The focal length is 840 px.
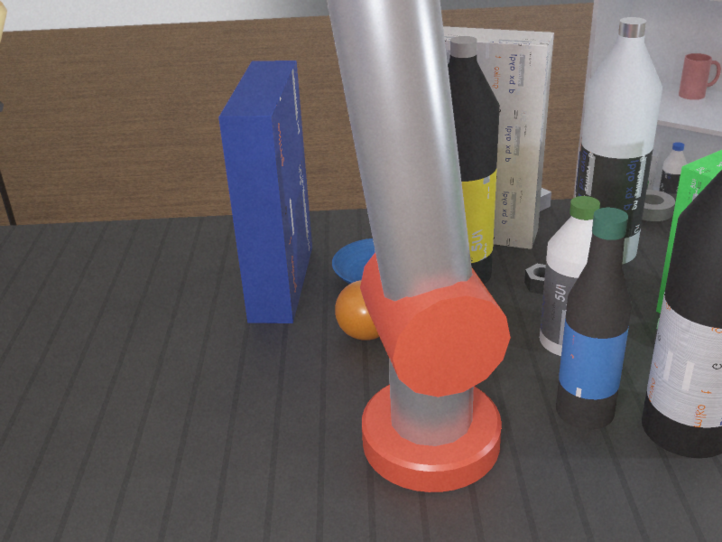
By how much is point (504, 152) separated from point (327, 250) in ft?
0.914

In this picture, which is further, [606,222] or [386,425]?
[386,425]

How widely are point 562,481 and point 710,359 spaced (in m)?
0.176

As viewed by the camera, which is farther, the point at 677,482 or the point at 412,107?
the point at 677,482

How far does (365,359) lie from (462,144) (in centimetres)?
27.2

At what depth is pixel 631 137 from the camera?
1011 millimetres

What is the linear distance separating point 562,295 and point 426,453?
0.818 feet

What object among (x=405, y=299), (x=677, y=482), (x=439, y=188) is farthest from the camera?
(x=677, y=482)

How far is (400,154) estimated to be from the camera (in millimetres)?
625

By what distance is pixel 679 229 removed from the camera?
0.727 metres

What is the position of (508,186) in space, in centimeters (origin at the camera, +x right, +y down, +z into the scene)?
(19.7, -11.2, 111.3)

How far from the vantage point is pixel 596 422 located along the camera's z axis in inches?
33.26

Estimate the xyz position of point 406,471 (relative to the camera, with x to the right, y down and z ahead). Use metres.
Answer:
(0.042, 0.186, 0.776)

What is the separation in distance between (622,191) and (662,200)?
8.12 inches

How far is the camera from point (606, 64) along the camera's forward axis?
3.284ft

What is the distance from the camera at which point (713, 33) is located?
2169mm

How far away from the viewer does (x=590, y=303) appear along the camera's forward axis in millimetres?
777

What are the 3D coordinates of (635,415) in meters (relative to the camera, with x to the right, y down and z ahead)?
(0.285, 0.149, 0.865)

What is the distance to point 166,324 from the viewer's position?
3.402 ft

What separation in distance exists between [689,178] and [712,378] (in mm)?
254

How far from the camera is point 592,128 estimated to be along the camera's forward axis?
103.0 cm

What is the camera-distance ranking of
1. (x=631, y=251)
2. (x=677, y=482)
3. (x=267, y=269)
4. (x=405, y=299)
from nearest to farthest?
1. (x=405, y=299)
2. (x=677, y=482)
3. (x=267, y=269)
4. (x=631, y=251)
